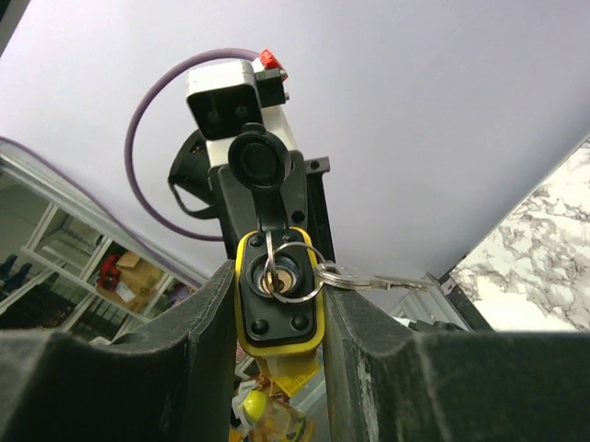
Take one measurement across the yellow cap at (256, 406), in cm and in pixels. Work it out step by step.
Physical size ≈ 4.7 cm
Opposite edges: (244, 399), (263, 411)
Size in the image = √((263 - 244)² + (411 - 399)²) = 22 px
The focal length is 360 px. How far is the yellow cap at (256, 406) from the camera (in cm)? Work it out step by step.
Depth = focal length × physical size / size in the image = 360 × 4.7 / 22 = 76.9 cm
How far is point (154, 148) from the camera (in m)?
0.661
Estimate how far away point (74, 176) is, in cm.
67.5
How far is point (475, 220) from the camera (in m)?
0.766
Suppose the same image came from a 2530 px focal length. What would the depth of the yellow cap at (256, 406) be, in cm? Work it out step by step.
Depth = focal length × physical size / size in the image = 2530 × 4.7 / 22 = 540.5 cm
